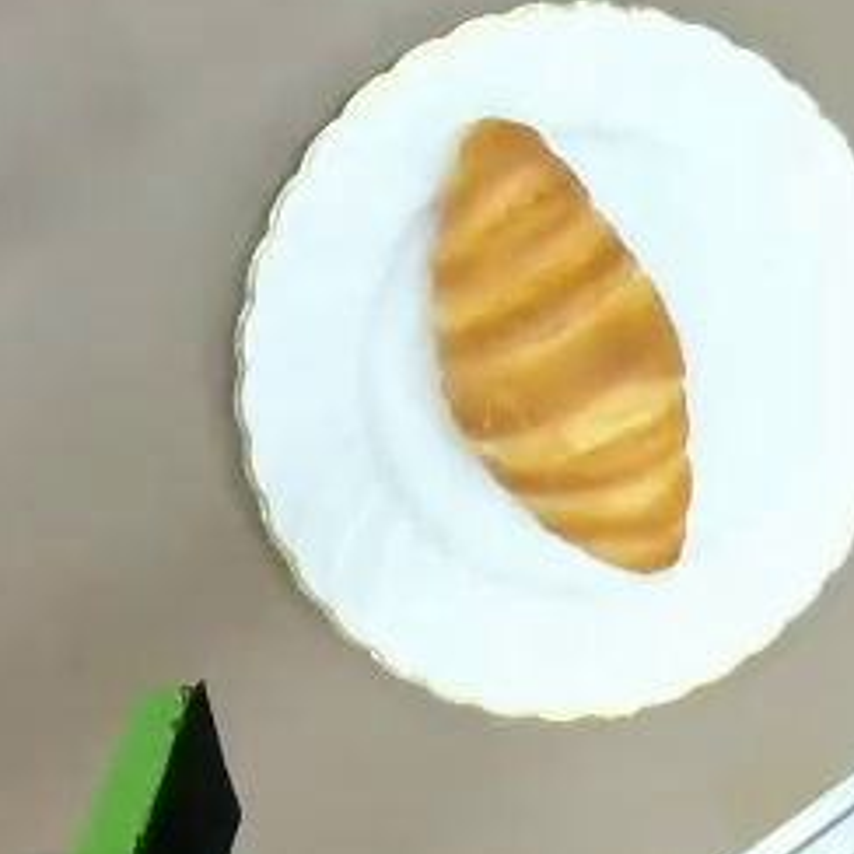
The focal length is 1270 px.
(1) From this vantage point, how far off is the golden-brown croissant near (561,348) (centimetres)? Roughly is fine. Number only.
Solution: 36
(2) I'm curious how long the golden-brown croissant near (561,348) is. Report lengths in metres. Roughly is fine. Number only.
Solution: 0.12
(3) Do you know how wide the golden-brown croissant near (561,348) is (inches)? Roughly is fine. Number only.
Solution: 3
